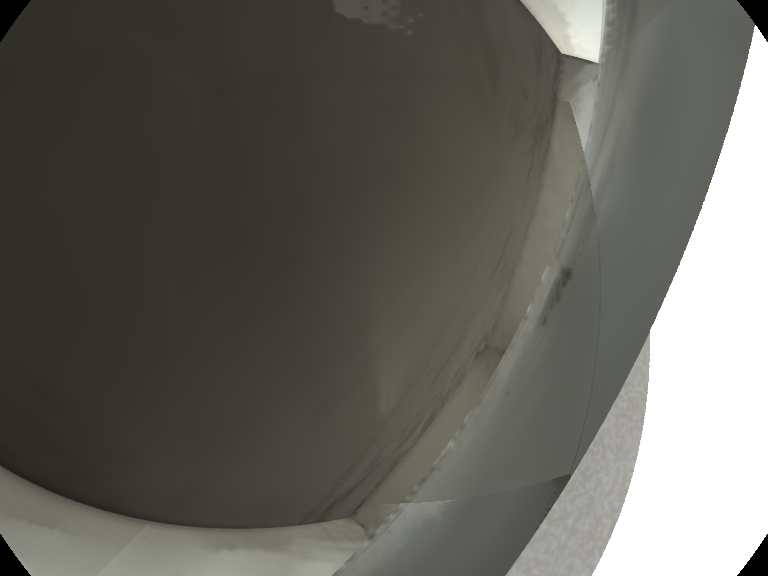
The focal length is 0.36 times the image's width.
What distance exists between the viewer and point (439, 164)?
0.281 m

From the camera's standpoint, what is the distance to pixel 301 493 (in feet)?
1.292

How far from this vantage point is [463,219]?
16.14 inches

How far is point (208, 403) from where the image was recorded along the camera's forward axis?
0.165m

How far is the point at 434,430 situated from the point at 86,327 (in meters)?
1.655

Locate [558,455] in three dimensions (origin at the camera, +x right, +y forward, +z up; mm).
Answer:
(13, 15, -13)

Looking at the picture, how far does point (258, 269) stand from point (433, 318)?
0.388 meters

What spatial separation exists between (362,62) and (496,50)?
0.279 metres

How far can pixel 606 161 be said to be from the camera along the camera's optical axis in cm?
5.8

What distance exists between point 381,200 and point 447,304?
0.351m

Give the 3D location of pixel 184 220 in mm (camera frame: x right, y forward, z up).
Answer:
(-100, 110, 34)

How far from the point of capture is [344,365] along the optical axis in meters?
0.309

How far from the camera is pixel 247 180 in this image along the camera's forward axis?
130 mm

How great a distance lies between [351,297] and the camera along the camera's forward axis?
0.856ft

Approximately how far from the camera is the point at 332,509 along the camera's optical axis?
2.180 ft

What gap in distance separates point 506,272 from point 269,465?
1.100 metres

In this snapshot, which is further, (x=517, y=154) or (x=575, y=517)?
(x=575, y=517)

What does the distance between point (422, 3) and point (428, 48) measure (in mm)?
46

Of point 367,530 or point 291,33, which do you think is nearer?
point 291,33

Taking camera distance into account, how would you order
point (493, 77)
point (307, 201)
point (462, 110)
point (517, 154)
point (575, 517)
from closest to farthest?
point (307, 201)
point (462, 110)
point (493, 77)
point (517, 154)
point (575, 517)

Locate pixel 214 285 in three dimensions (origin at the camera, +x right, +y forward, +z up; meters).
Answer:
(-0.099, 0.140, 0.001)

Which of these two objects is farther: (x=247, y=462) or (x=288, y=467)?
(x=288, y=467)

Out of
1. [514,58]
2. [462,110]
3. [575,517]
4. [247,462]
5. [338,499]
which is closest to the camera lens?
[247,462]
